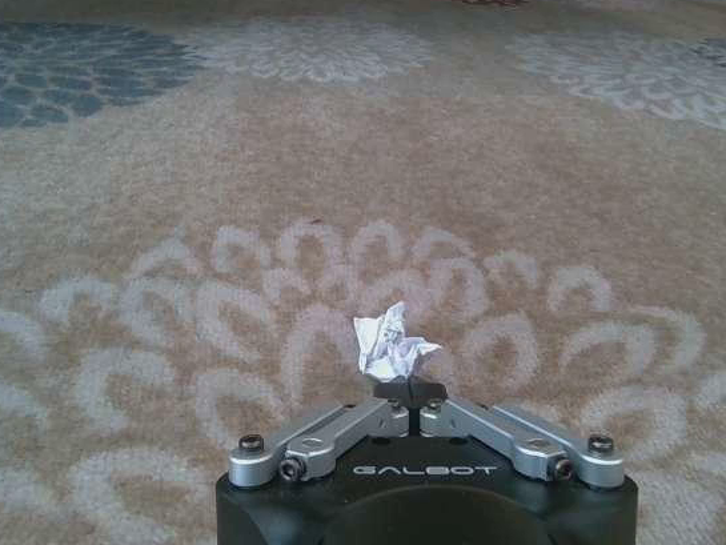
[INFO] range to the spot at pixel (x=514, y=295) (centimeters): 29.1
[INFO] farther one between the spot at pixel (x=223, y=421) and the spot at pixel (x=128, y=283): spot at pixel (x=128, y=283)
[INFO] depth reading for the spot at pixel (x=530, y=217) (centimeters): 35.9
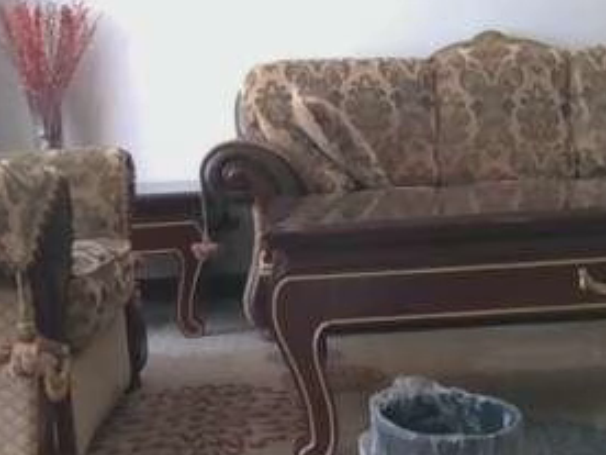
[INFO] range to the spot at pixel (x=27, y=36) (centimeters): 339.6
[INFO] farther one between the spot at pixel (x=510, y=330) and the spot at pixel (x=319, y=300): spot at pixel (x=510, y=330)
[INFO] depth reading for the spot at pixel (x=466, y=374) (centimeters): 232.6
